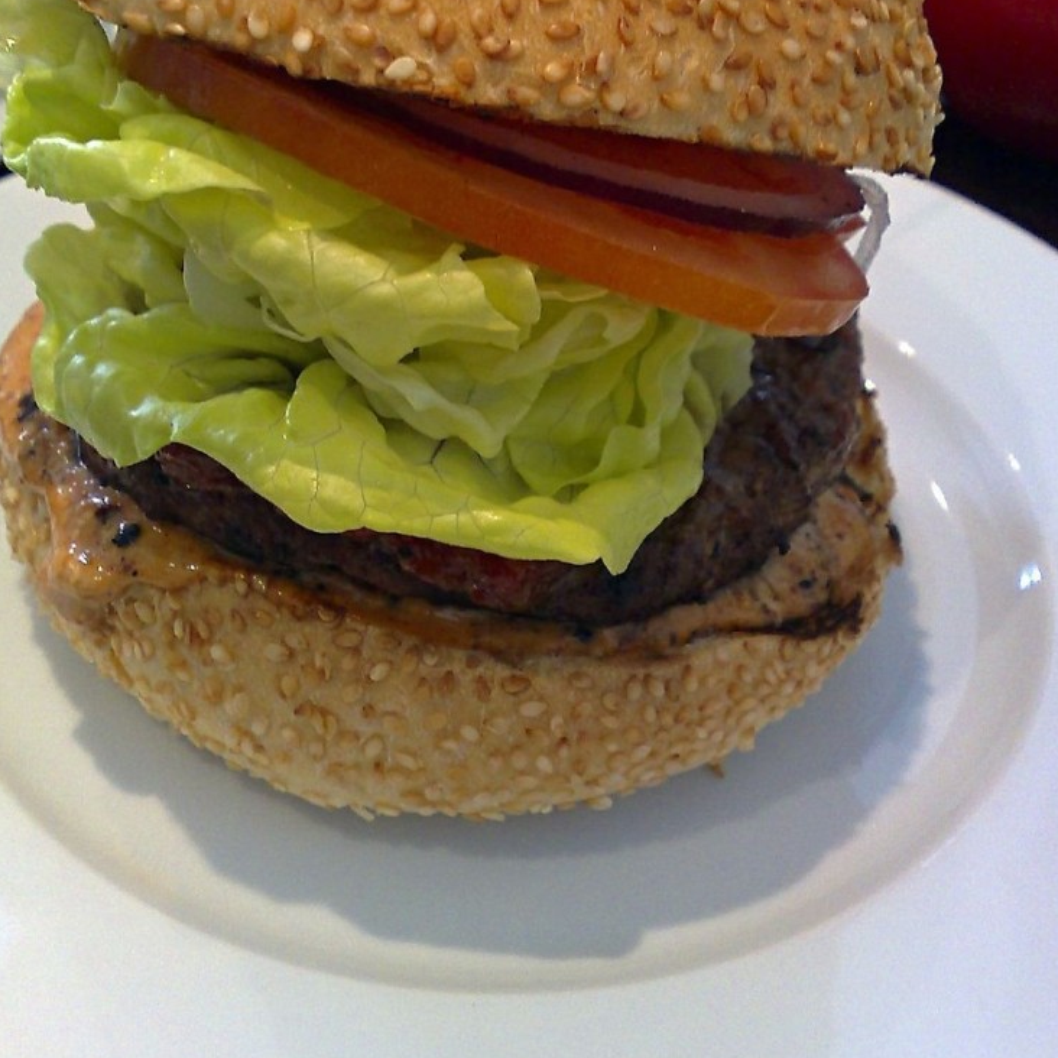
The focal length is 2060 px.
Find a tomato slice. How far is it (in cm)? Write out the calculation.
Pixel: (515, 200)
Edge pixels: (120, 49), (843, 318)
Apparent size = √((843 − 120)² + (318 − 49)²) = 771 px
Physical size ≈ 9.2 cm
Depth = focal length × physical size / apparent size = 2060 × 9.2 / 771 = 24.6 cm
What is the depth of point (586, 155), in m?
0.245
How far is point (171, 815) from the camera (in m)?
0.265
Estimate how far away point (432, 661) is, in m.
0.257
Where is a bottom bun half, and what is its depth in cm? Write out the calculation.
Pixel: (414, 658)
Edge pixels: (39, 599), (808, 691)
Apparent size = √((808 − 39)² + (691 − 599)²) = 774 px
Physical size ≈ 9.8 cm
Depth = focal length × physical size / apparent size = 2060 × 9.8 / 774 = 26.1 cm
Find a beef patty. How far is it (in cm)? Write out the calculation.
Pixel: (665, 565)
Edge pixels: (140, 508), (836, 474)
Apparent size = √((836 − 140)² + (508 − 474)²) = 697 px
Physical size ≈ 8.9 cm
Depth = focal length × physical size / apparent size = 2060 × 8.9 / 697 = 26.3 cm
